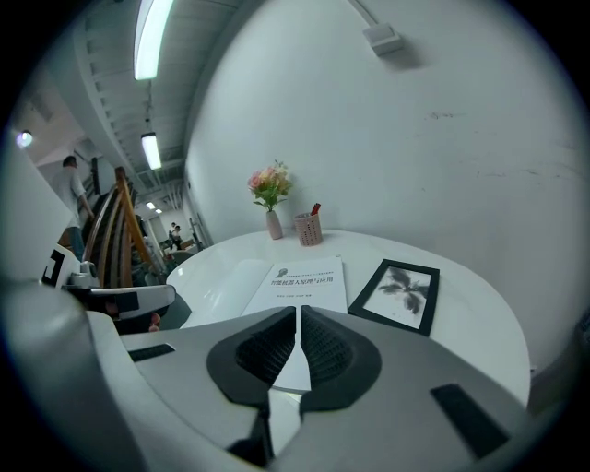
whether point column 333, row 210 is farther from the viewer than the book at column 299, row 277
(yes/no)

yes

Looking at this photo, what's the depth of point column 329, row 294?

22.0 cm

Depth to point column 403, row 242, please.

37.7 cm

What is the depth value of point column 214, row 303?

28.4 cm

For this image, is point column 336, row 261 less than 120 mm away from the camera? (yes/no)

no

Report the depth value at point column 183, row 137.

177.6 cm

